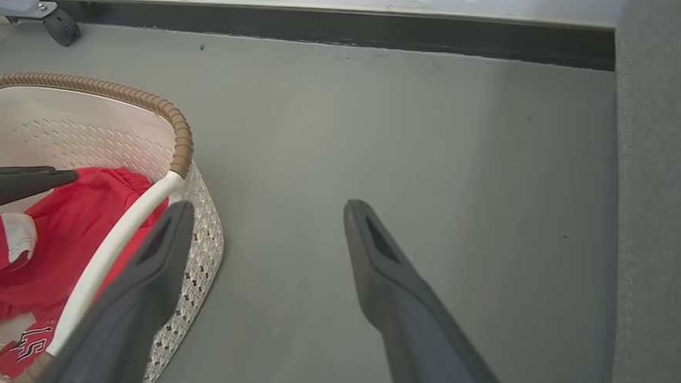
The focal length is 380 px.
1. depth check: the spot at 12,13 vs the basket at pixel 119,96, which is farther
spot at 12,13
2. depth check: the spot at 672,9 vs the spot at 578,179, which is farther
spot at 578,179
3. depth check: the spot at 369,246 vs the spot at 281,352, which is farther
spot at 281,352
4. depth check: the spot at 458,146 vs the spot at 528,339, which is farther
spot at 458,146
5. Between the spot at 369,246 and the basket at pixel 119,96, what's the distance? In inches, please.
10.7
